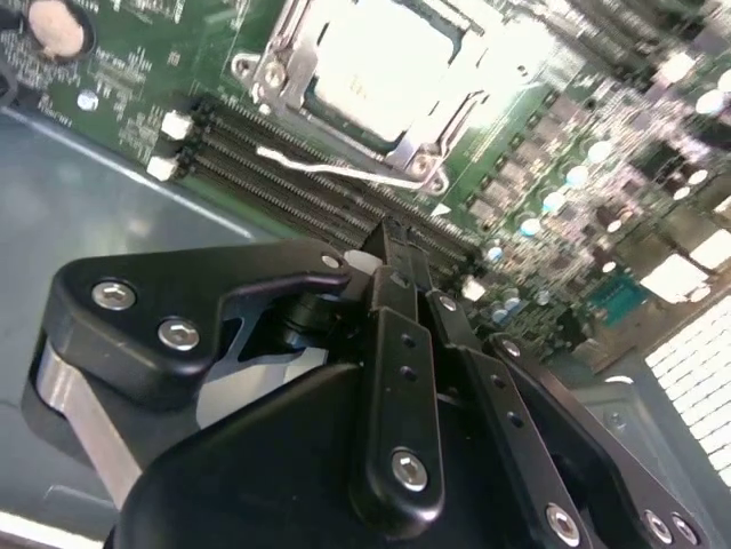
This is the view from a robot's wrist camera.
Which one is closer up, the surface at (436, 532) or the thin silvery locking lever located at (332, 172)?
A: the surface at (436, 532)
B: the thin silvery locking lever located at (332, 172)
A: the surface at (436, 532)
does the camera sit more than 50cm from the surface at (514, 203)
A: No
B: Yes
A: No
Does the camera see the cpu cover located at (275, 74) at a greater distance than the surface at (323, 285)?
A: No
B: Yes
B: Yes
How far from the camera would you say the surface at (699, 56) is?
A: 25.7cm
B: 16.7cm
B: 16.7cm
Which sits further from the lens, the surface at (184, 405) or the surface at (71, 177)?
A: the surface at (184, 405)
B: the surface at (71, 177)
B: the surface at (71, 177)
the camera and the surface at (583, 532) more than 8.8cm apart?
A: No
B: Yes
A: No
